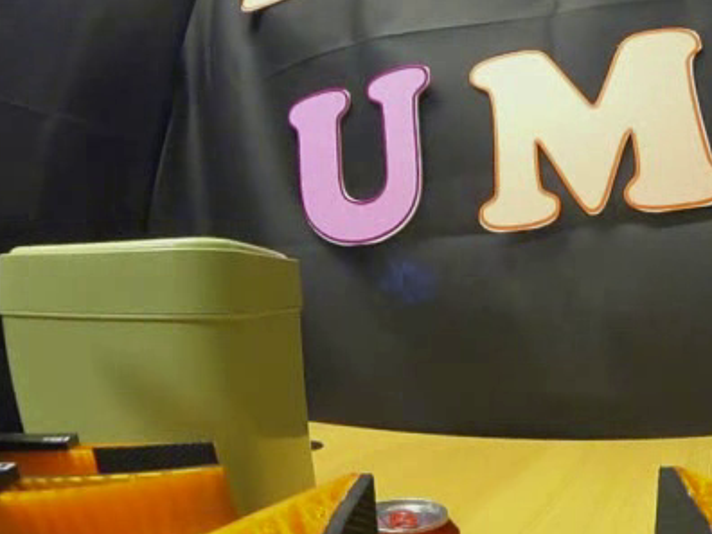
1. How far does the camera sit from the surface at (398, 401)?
~95.1 cm
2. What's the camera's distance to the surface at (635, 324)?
~70.3 cm
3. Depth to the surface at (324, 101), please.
~104.1 cm
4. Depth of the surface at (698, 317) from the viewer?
~64.9 cm
